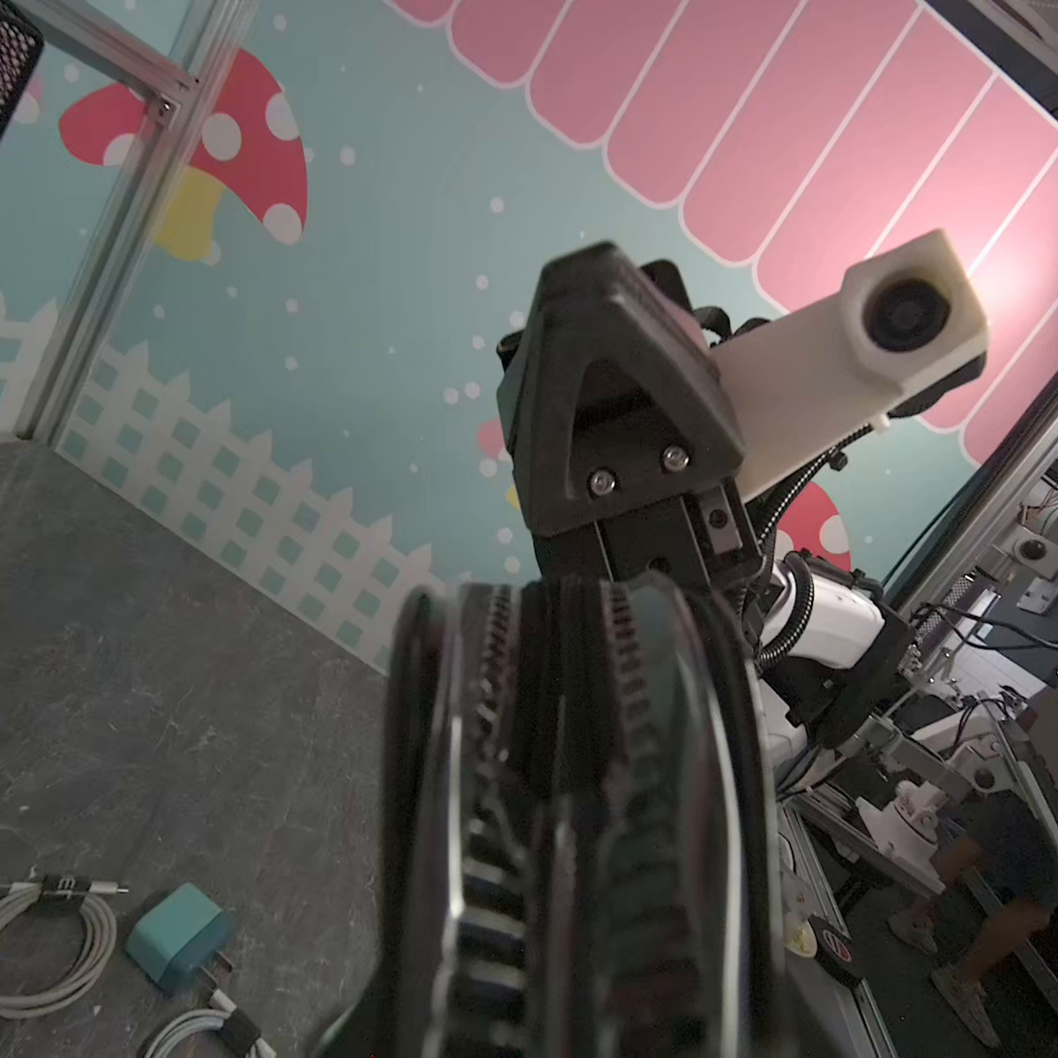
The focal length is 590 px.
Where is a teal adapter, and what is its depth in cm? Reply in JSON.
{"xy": [181, 935], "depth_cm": 37.9}
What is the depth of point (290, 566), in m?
0.785
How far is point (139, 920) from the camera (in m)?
0.394
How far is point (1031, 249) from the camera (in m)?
0.658
